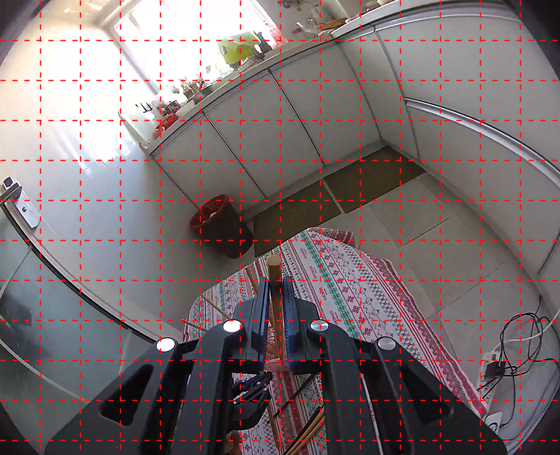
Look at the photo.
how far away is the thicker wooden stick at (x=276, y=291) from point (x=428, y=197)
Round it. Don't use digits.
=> ninety-five centimetres
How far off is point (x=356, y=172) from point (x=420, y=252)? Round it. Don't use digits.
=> sixty-six centimetres
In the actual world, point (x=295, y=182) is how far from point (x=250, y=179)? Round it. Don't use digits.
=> twenty-seven centimetres
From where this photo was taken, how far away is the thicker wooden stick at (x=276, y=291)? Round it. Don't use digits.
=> eleven centimetres
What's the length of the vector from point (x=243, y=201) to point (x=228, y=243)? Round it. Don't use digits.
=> thirty-one centimetres
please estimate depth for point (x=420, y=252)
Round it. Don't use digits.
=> sixty-four centimetres
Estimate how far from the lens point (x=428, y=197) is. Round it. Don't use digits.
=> seventy-six centimetres
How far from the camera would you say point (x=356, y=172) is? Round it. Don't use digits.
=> one hundred fifteen centimetres
